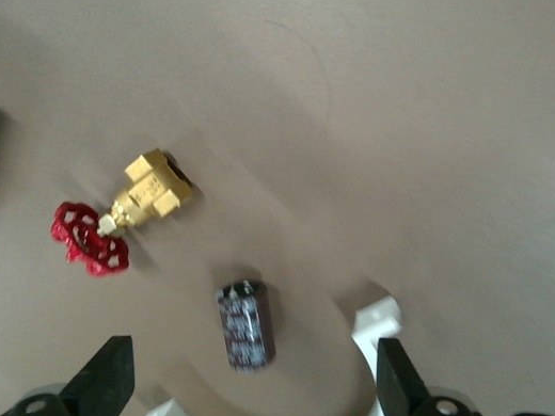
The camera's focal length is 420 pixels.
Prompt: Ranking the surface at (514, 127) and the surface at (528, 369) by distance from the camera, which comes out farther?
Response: surface at (528, 369)

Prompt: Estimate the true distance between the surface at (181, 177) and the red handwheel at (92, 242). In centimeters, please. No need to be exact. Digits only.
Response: 6

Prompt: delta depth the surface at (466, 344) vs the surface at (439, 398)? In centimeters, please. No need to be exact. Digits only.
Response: 13

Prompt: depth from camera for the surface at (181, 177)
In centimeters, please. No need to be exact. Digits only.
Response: 25

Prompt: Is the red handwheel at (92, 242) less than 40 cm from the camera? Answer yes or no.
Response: yes

